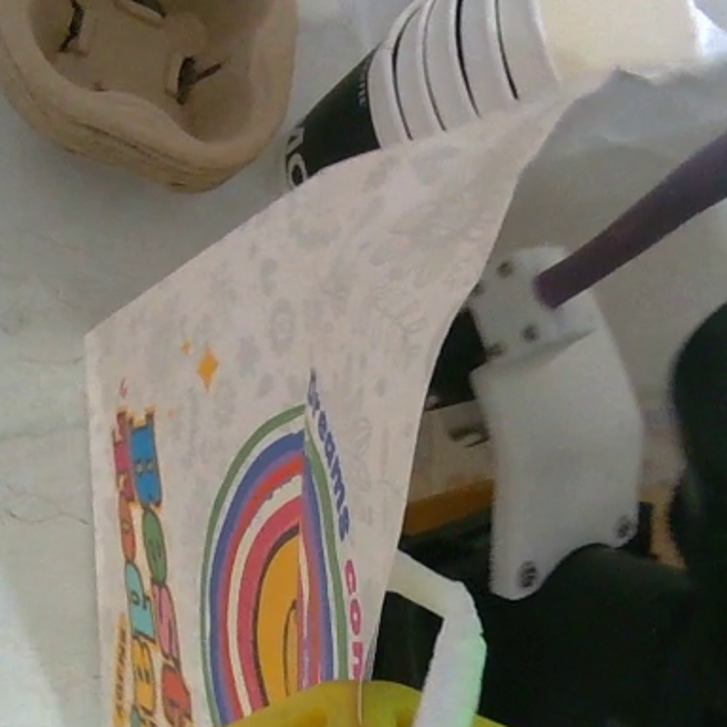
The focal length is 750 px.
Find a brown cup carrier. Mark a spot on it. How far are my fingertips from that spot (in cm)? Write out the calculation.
Where the fingertips would meet: pixel (361, 725), depth ≈ 9.3 cm
Brown cup carrier: pixel (161, 82), depth ≈ 30.2 cm
Ahead = object depth - fingertip depth = 30.2 - 9.3 = 20.9 cm
Right of the fingertips ≈ -8.0 cm
Down from the fingertips ≈ -18.3 cm
Total distance = √(ahead² + right² + down²) = √(20.9² + (-8.0)² + (-18.3)²) = 28.9 cm
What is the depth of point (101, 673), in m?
0.31
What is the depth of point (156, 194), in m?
0.33
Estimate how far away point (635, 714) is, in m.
0.15
